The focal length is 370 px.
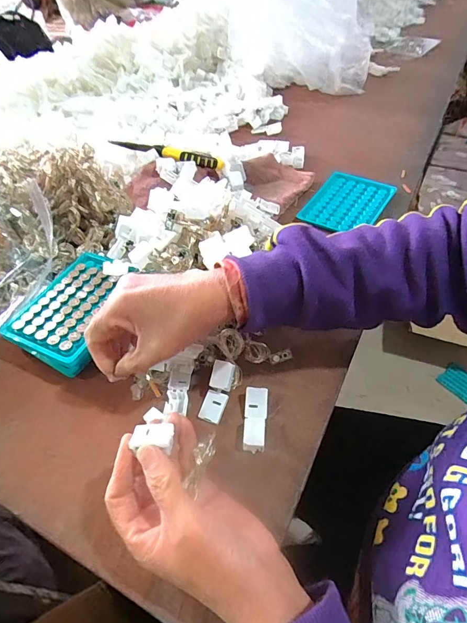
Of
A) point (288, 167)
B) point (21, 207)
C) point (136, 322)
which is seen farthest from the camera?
point (288, 167)

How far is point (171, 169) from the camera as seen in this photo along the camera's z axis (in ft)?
1.67

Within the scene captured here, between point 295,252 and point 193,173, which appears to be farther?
point 193,173

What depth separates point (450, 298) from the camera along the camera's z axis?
0.30 metres

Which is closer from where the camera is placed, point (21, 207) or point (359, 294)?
point (359, 294)

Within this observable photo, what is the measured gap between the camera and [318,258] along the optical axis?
0.935ft

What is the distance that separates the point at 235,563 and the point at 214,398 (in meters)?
0.14

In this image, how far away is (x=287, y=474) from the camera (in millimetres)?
294

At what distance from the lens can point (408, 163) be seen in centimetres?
63.5

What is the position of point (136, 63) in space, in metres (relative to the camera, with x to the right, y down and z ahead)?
(-0.212, -0.543, 0.828)

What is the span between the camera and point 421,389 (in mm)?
1159

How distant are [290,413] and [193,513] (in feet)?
0.43

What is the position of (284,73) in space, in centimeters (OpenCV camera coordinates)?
(10.8, -49.8, 79.1)

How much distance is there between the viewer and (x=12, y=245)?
45.3 centimetres

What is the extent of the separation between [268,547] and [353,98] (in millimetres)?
831

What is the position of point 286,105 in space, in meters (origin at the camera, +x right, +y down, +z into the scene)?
(0.105, -0.406, 0.745)

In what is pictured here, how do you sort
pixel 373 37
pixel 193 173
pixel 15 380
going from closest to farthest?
pixel 15 380, pixel 193 173, pixel 373 37

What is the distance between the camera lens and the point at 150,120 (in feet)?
2.33

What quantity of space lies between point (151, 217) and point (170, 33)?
0.66 metres

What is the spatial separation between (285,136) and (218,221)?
0.35m

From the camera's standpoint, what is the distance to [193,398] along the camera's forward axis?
1.128 ft

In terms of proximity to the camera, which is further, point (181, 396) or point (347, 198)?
point (347, 198)

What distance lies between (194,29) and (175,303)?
82.4 centimetres
